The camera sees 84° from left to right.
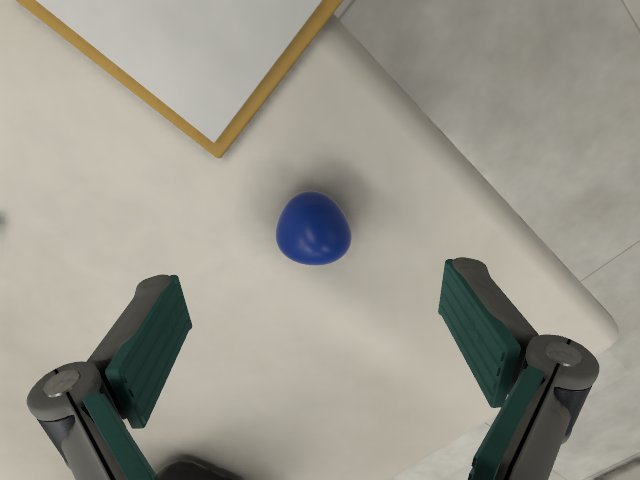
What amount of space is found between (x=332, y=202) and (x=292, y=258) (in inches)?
2.11

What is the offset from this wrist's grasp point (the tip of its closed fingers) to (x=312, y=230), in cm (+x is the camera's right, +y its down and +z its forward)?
(-0.3, -2.7, 12.3)

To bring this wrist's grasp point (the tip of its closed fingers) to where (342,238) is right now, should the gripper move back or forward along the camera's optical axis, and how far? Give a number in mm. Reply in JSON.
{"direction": "forward", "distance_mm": 135}

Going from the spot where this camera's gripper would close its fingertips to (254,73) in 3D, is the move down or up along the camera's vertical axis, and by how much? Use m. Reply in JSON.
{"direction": "up", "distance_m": 0.136}

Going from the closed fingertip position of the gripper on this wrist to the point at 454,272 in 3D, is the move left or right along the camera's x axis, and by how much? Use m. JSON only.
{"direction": "right", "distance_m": 0.048}

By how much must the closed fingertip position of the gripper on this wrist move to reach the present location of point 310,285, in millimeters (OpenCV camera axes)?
(-7, 24, 210)

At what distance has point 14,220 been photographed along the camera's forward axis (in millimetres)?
305

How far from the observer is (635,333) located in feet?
4.610

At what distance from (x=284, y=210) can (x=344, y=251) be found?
56mm

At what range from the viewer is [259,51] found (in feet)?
0.789

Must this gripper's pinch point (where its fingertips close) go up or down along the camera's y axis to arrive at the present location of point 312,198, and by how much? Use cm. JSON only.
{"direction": "up", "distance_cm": 5.1}

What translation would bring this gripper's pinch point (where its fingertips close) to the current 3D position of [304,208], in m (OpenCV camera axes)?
(-0.009, -0.043, 0.126)

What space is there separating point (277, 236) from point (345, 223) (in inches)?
2.14

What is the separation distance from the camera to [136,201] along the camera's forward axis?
300mm

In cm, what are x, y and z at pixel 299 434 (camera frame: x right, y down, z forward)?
(-2.6, 24.7, 45.2)

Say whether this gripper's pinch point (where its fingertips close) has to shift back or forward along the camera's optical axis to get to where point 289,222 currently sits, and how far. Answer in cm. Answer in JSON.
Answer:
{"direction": "forward", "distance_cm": 12.9}

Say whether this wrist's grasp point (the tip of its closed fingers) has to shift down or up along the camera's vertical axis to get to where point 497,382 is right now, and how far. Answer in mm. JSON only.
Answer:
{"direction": "down", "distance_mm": 19}

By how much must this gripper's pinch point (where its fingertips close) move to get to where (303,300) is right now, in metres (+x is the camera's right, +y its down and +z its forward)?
(-0.014, 0.040, 0.218)

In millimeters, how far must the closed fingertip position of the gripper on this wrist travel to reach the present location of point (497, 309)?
63

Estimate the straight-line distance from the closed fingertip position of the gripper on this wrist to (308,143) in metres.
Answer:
0.175
